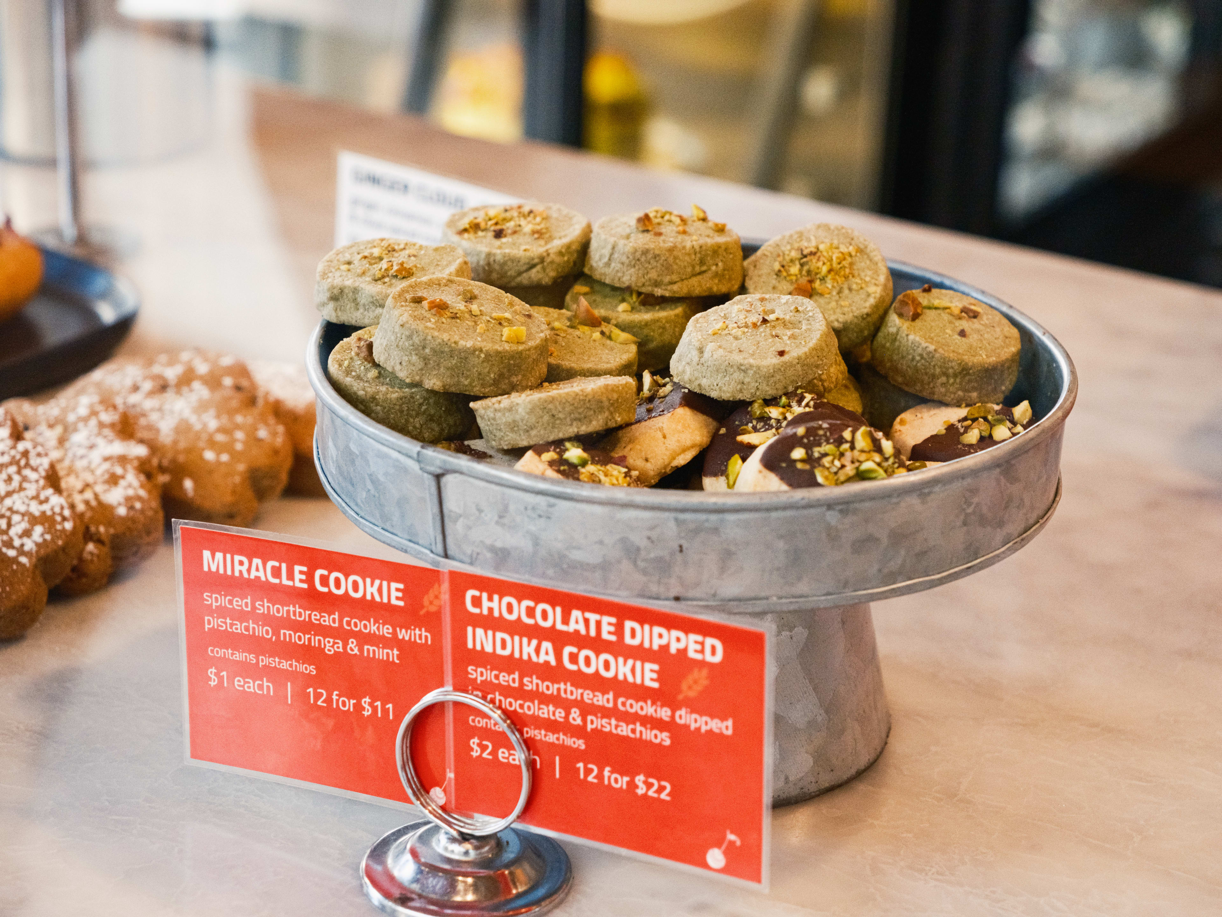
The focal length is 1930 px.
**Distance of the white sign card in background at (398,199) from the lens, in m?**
0.870 meters

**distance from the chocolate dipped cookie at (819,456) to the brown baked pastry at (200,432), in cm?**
32.4 centimeters

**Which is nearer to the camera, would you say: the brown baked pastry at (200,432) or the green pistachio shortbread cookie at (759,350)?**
The green pistachio shortbread cookie

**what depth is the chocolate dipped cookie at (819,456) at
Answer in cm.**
55.7 centimeters

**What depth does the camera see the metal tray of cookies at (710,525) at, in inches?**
21.0 inches

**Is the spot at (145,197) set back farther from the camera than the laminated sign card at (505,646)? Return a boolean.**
True

